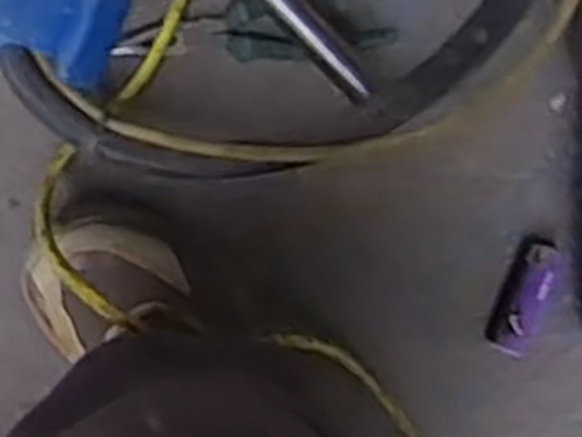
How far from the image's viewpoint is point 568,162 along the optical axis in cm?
83.1

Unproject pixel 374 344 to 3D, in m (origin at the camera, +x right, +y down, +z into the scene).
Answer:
(0.055, 0.085, 0.824)

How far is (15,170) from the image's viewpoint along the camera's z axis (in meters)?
0.777

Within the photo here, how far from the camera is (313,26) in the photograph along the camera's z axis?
2.416 ft

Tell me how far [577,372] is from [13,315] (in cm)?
39.1

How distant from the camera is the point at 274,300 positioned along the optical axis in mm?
785

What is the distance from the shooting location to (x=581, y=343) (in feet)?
2.804

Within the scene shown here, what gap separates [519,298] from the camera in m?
0.842

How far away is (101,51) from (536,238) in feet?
1.144

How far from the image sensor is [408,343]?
83.5 cm

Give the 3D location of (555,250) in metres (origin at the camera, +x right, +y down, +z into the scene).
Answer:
(0.176, 0.021, 0.831)

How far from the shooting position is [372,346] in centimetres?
82.3

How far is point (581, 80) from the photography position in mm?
804

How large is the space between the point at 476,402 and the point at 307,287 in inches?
5.93

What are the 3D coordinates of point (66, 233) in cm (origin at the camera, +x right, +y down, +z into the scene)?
(-13.8, 0.9, 72.7)
